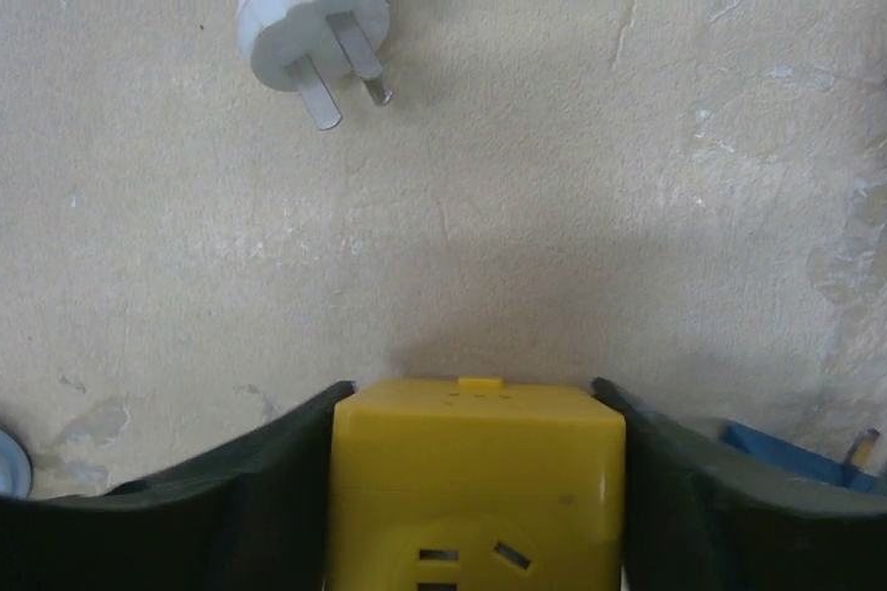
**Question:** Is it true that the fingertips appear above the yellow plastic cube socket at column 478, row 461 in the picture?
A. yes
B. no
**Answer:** A. yes

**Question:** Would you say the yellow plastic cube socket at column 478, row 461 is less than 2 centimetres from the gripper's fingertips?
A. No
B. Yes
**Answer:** A. No

